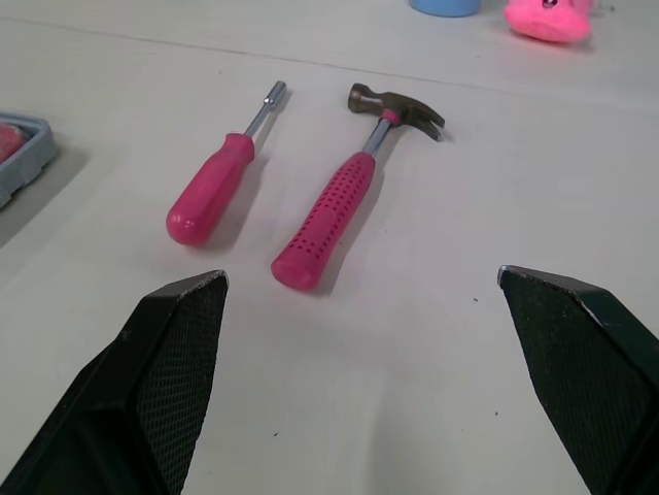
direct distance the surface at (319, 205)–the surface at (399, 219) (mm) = 44
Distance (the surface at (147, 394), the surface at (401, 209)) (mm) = 185
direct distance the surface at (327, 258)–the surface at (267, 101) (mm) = 155
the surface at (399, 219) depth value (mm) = 222
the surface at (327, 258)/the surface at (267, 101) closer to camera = surface at (327, 258)
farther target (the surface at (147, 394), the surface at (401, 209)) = surface at (401, 209)
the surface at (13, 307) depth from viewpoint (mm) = 183
